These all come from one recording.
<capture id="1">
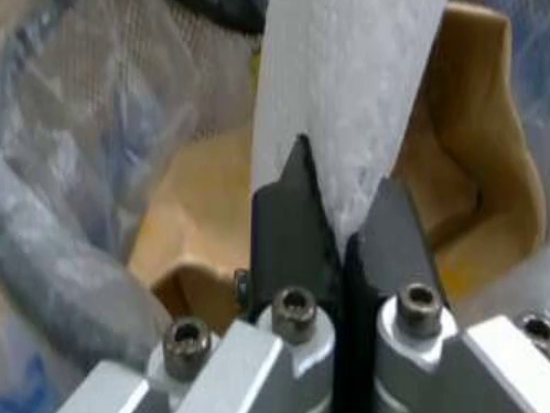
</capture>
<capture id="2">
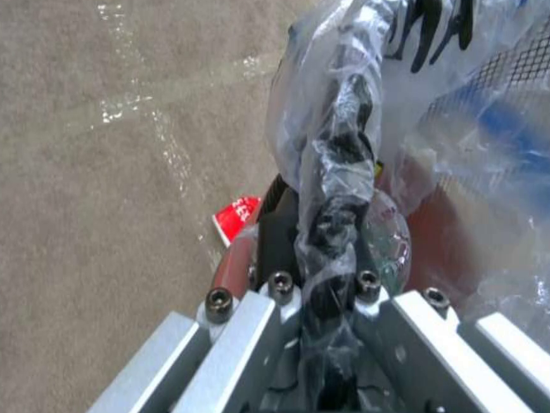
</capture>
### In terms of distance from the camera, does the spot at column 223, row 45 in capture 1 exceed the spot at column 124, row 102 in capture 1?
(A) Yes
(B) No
A

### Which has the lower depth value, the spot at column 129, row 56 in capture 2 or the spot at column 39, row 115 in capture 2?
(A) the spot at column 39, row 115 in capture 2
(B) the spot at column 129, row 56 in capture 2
A

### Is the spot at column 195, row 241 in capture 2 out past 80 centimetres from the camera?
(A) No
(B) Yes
A

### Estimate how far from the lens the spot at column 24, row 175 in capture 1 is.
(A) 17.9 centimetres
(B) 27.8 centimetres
A

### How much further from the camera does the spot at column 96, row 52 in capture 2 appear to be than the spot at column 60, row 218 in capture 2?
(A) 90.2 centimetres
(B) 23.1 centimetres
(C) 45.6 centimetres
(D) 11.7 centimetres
D

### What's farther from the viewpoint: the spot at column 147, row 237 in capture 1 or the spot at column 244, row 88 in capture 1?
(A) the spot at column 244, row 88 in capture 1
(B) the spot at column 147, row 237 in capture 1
A

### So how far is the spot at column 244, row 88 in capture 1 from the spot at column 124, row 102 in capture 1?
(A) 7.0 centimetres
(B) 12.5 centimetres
A

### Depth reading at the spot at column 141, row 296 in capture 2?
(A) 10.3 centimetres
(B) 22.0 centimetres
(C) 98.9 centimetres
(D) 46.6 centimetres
D

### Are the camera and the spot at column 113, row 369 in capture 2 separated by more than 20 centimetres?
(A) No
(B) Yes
B

